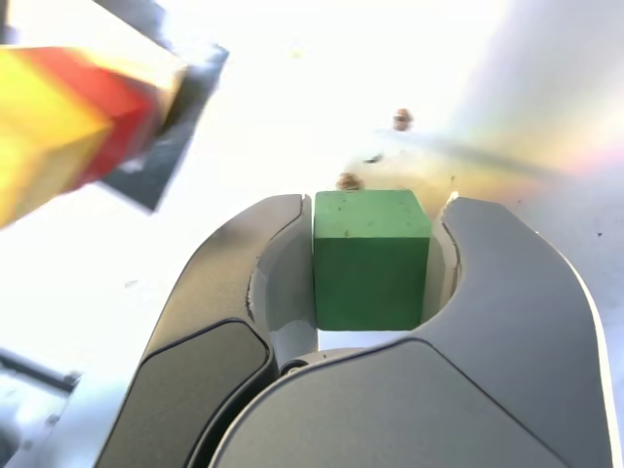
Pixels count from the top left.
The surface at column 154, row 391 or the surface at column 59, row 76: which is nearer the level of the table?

the surface at column 59, row 76

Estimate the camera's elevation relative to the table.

18.1 cm

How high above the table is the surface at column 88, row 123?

4.6 cm

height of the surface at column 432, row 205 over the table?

0.0 cm

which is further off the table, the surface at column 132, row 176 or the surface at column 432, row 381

the surface at column 432, row 381

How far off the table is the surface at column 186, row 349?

13.2 cm

